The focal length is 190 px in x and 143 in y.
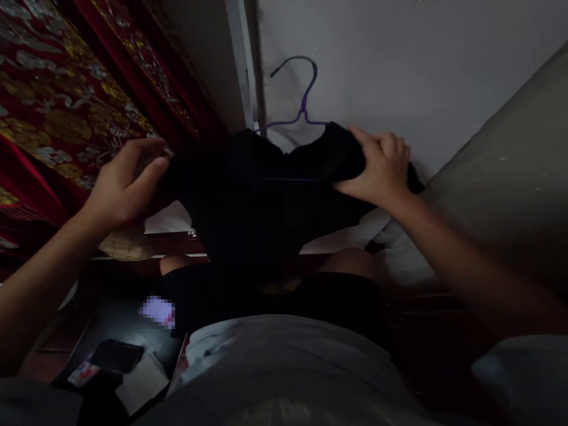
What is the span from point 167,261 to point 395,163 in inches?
26.66

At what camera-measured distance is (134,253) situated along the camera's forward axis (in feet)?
1.597

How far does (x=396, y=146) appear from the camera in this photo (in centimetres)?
33.1

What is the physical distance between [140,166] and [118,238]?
1.288 feet

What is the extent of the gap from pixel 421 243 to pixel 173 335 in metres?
0.700

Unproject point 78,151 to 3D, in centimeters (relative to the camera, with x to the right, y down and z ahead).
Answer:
(-26.7, -11.0, 19.6)

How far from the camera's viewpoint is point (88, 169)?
21.2 cm

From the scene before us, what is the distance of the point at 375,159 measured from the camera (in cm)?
31.9

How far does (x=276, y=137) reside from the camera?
1.436 ft

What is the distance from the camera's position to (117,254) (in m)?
0.475

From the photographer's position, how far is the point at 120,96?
23.4cm

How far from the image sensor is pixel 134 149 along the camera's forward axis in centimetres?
18.5

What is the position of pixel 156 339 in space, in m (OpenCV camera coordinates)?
(-0.382, 0.521, 0.490)

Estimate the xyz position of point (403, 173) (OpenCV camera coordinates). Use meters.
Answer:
(0.172, -0.077, 0.341)

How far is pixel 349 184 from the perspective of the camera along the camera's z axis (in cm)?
34.2
